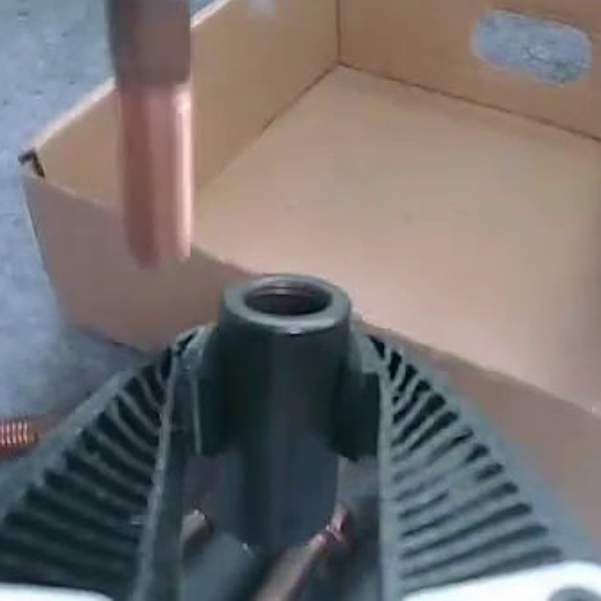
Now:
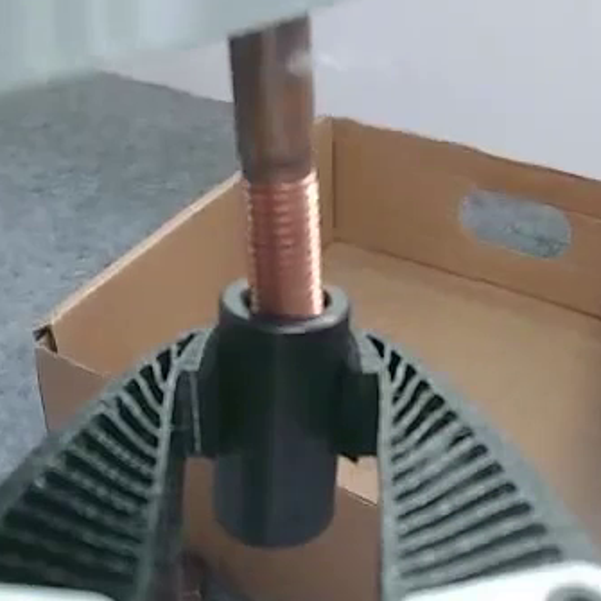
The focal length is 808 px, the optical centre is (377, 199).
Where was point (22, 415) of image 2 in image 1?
[19, 244]
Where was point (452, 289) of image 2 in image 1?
[463, 117]
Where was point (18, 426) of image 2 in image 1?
[16, 255]
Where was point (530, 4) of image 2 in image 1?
out of view
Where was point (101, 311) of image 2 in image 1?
[89, 136]
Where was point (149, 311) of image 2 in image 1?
hidden
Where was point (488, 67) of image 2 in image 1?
out of view
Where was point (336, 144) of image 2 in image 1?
out of view
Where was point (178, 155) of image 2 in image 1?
out of view
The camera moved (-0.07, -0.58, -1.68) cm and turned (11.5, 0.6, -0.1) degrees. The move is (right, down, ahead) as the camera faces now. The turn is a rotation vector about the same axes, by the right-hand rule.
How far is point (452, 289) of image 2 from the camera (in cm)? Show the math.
Match in image 1: (463, 117)
Lens distortion: small
Without the rotation = (463, 117) rotated by (-11.5, -0.6, 0.1) degrees = (454, 280)
Shift in y = 280 − 289 = -9 px, too small to triangulate
Depth ≈ 37.7 cm
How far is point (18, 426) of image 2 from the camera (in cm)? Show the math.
Match in image 1: (16, 255)
Lens distortion: small
Without the rotation = (16, 255) rotated by (-11.5, -0.6, 0.1) degrees = (-7, 423)
Shift in x = -7 − 18 = -25 px
Pixels from centre = -7 − 377 = -384 px
Depth = (focal length × move right − pixels from centre × move ahead) / shift = (808 × (-0.07) − (-384) × (-1.68)) / (-25) = (-56.56 − 645.12) / (-25) = -701.68 / (-25) = 28.1 cm
